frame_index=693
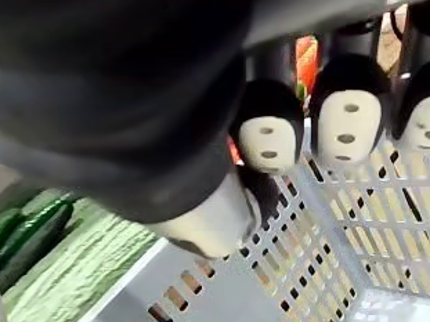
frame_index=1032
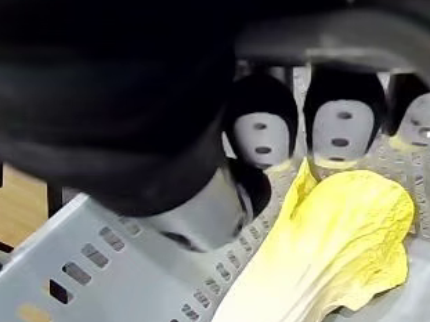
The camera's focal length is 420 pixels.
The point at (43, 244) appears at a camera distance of 9.5 inches.
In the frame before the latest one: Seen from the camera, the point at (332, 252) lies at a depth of 13.4 inches.
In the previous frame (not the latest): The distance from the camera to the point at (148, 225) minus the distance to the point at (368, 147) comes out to -0.8 inches.
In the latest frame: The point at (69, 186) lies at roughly 3.2 inches from the camera.
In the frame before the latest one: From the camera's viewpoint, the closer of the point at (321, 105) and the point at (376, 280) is the point at (321, 105).
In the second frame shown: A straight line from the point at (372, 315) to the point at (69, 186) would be 11.2 inches long.
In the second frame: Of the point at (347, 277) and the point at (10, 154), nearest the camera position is the point at (10, 154).
